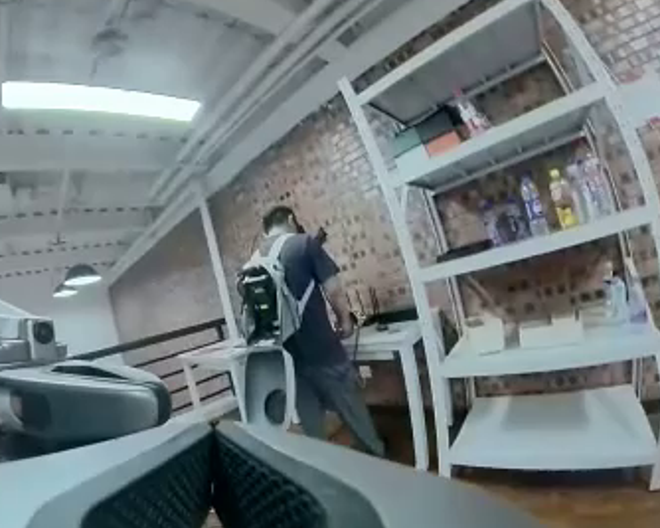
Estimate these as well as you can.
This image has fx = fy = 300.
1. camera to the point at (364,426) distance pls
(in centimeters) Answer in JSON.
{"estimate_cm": 151.6}
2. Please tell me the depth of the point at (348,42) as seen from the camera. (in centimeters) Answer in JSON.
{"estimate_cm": 191.4}
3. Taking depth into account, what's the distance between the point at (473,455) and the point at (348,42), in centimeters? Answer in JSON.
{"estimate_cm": 247.7}
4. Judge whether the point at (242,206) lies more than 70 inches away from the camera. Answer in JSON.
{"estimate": true}
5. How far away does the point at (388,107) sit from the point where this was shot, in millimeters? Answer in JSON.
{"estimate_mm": 1505}
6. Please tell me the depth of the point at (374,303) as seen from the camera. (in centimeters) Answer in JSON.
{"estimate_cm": 208.0}
